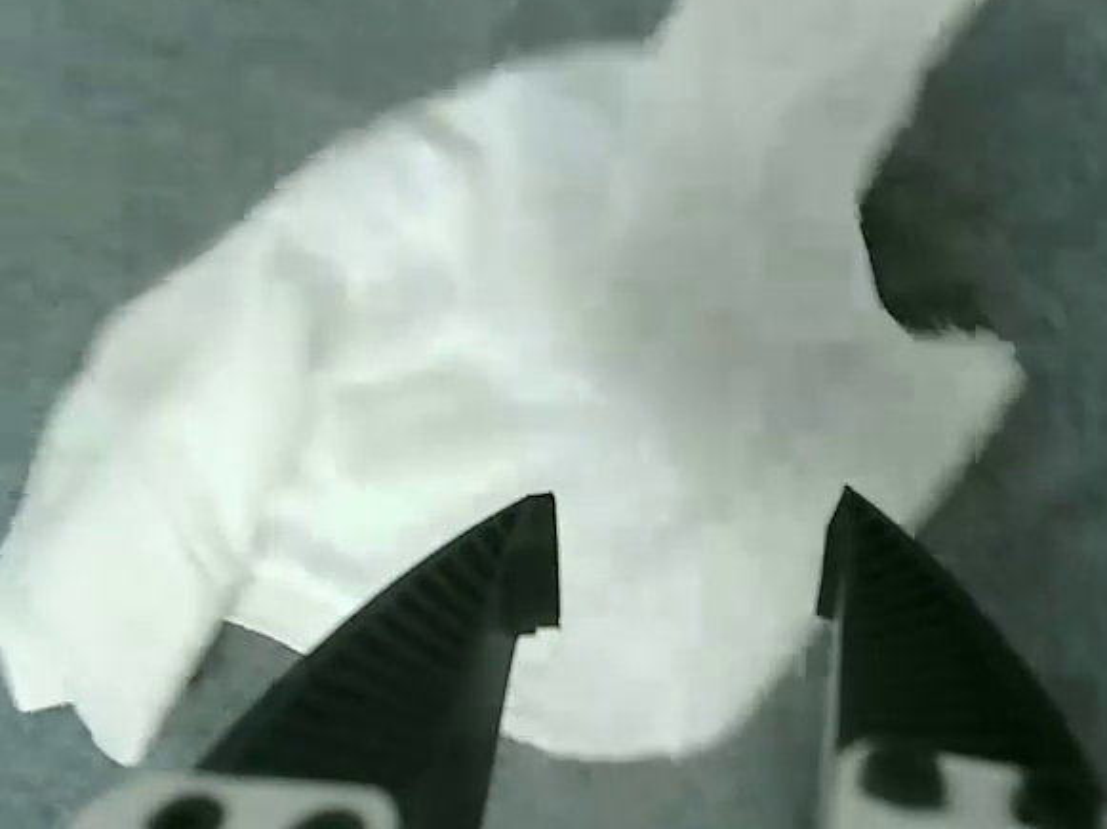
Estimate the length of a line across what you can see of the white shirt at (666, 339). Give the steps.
True span: about 28.4 cm
Edges: (98, 339), (997, 339)
Apparent span = 997 - 98 = 899 px
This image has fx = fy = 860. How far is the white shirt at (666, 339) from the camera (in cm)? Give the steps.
Depth = focal length * true span / apparent span = 860 * 28.4 / 899 = 27.2 cm
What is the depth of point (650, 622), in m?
0.247
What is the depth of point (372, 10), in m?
0.286
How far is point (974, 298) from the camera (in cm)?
23.9
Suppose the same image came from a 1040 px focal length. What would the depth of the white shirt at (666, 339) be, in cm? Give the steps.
Depth = focal length * true span / apparent span = 1040 * 28.4 / 899 = 32.9 cm
